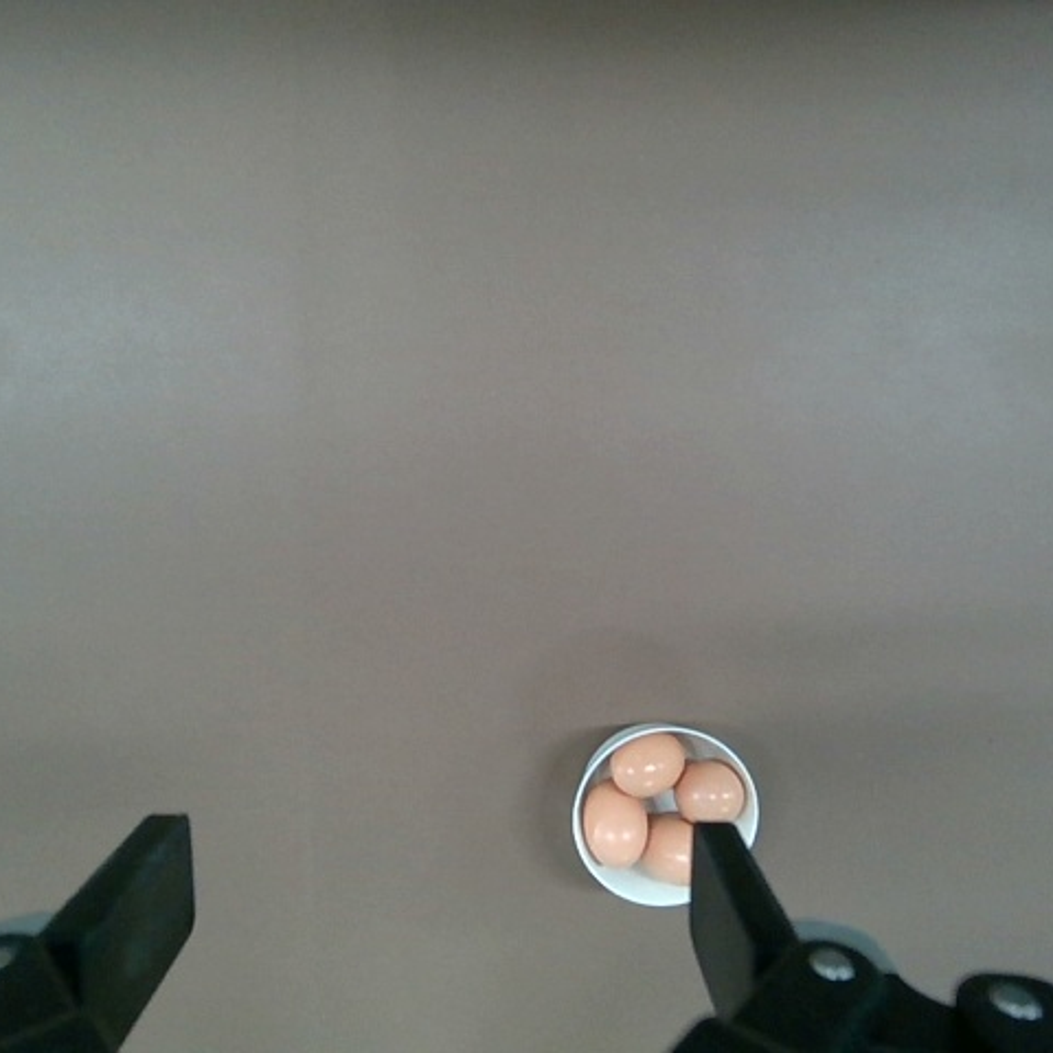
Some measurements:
Could a parallel gripper set to 7 cm close around the egg at (615, 817)?
Yep

